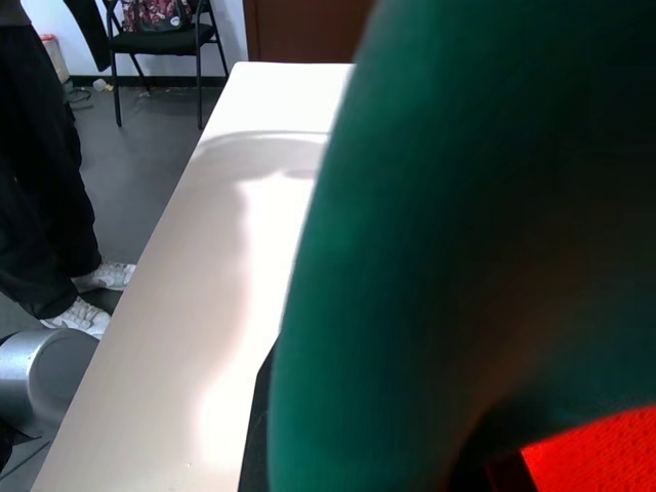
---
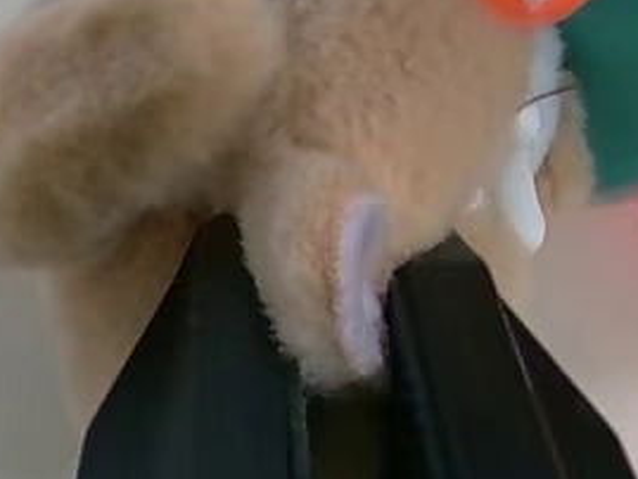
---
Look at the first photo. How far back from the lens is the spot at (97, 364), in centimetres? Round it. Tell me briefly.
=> Its depth is about 25 cm.
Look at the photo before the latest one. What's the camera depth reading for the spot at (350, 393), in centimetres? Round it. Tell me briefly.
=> Depth: 6 cm.
